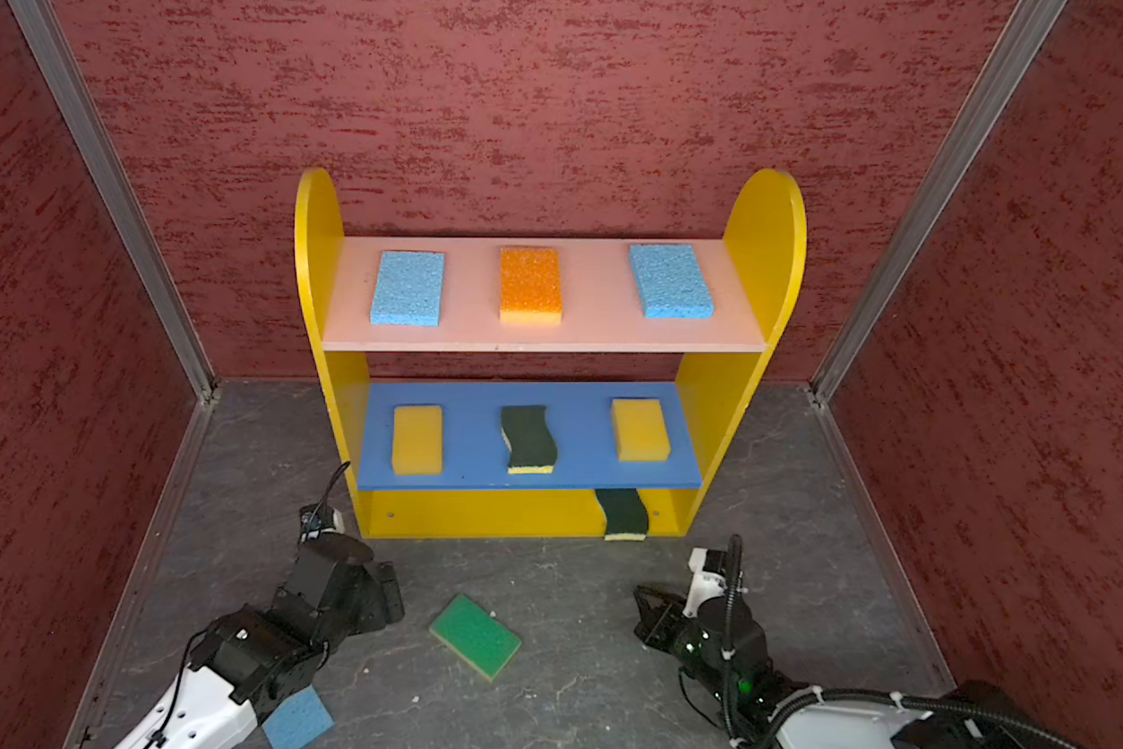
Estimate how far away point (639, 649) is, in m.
0.915
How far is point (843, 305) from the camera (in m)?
1.128
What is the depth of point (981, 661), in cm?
88.0
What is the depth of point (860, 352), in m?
1.167
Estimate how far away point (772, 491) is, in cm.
109.1
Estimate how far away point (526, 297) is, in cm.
72.8
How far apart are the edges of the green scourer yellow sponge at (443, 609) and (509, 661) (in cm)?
11.8
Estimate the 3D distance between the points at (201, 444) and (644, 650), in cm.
83.4
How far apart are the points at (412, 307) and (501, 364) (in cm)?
53.4
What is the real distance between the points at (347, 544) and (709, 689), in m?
0.444
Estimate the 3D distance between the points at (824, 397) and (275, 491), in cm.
104.6
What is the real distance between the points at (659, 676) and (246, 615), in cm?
57.9
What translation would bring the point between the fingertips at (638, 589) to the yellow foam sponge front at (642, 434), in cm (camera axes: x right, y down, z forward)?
1.3, -21.6, 3.3
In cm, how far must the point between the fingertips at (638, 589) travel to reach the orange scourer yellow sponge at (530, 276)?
45.5
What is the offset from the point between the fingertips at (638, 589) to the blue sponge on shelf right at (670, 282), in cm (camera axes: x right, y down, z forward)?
0.2, -39.1, -14.7
